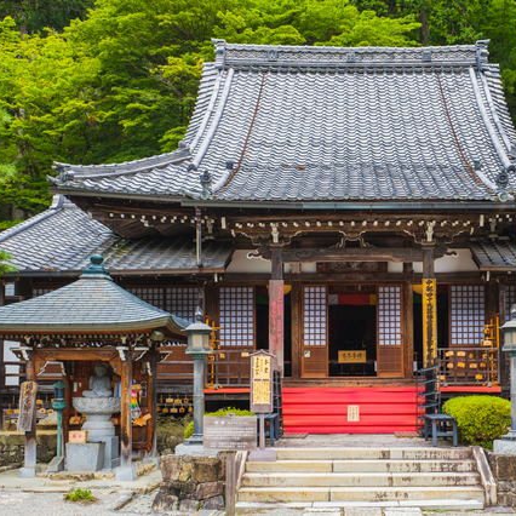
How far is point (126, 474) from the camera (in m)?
10.180
